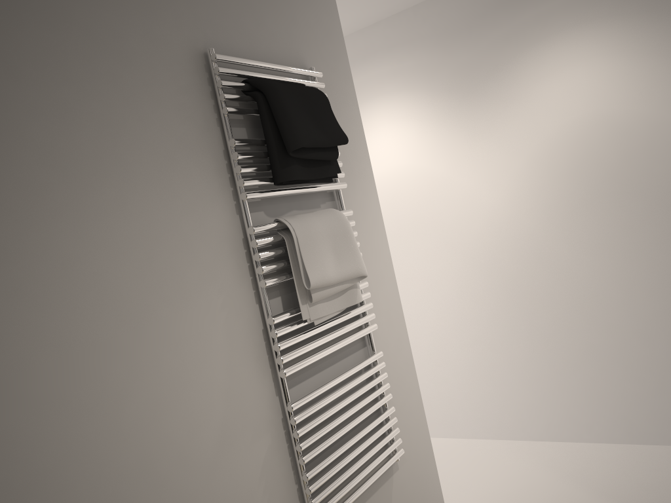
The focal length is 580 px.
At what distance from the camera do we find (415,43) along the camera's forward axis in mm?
3322

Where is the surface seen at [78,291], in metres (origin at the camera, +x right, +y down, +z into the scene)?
(-0.49, 0.11, 1.11)

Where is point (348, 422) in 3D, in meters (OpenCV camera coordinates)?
(0.04, 0.55, 1.67)

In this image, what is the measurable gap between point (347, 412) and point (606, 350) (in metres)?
1.87

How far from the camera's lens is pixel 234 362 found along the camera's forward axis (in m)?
1.40

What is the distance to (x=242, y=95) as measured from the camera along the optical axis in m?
1.52

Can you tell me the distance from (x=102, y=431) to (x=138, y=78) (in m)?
0.75

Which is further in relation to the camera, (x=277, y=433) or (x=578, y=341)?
(x=578, y=341)

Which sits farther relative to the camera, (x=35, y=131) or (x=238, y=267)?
(x=238, y=267)

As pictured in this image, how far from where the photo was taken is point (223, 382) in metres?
1.36

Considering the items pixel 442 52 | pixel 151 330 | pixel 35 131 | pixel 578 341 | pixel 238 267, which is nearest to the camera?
pixel 35 131

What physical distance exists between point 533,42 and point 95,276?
102 inches

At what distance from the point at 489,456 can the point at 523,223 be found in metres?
1.28

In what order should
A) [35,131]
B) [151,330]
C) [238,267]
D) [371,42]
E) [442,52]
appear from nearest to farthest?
[35,131]
[151,330]
[238,267]
[442,52]
[371,42]

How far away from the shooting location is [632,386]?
2.91 meters

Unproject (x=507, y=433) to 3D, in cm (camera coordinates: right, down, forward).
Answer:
(98, 115, 331)

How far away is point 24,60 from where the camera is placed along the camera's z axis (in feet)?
3.61

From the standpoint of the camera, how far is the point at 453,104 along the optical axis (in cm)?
324

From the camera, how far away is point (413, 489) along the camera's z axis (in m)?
1.95

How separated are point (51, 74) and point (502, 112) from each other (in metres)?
2.46

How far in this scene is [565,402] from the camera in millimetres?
3107

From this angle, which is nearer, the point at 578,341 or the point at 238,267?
the point at 238,267

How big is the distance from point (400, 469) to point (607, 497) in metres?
1.20
